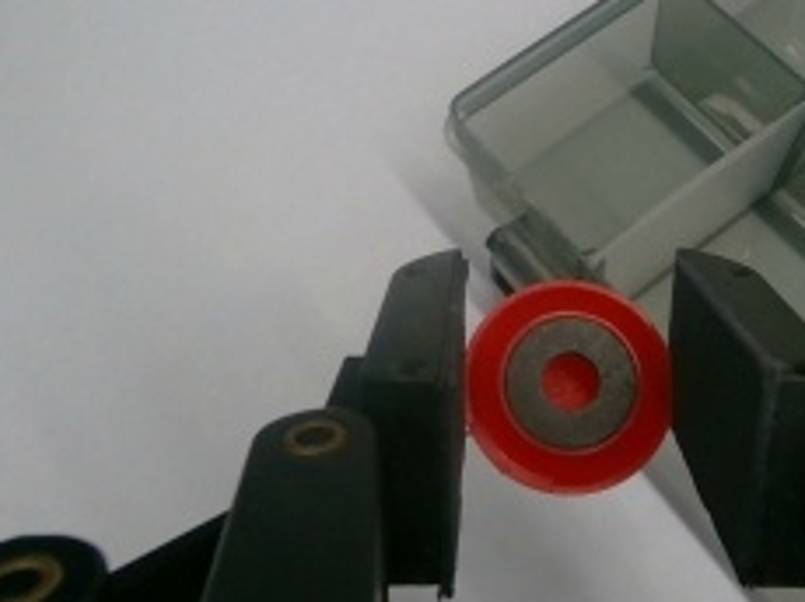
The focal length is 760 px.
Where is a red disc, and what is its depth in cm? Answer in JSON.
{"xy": [568, 362], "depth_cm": 9.0}
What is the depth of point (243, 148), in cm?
21.6
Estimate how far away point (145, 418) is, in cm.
18.8
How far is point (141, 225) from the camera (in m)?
0.21
